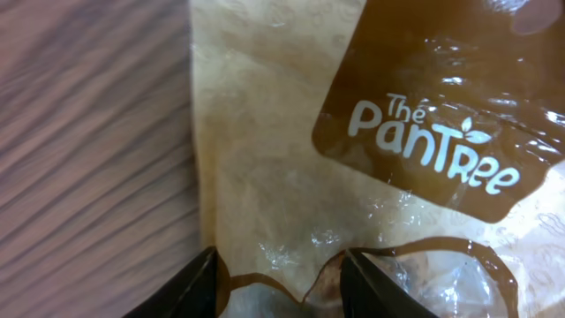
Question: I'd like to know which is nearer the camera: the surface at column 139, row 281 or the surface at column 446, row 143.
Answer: The surface at column 446, row 143 is the nearer one.

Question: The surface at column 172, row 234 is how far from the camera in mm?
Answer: About 121 mm from the camera.

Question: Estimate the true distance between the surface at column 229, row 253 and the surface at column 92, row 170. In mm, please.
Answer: approx 65 mm

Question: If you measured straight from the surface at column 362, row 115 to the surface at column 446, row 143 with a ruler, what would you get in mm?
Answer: That's roughly 34 mm.

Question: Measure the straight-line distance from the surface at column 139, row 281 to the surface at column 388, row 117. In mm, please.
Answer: My estimate is 128 mm.

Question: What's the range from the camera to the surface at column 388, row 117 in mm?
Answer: Its depth is about 108 mm.

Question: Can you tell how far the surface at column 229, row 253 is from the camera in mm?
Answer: Its depth is about 108 mm.

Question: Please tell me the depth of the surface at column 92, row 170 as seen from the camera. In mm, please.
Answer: It's 114 mm away.

